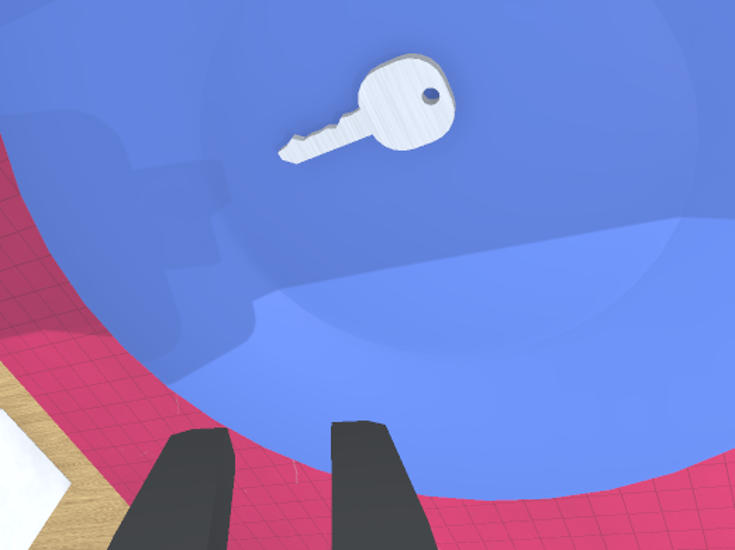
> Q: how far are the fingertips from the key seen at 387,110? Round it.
Roughly 8 centimeters.
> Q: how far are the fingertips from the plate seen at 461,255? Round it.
Roughly 8 centimeters.
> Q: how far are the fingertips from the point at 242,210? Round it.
Roughly 9 centimeters.
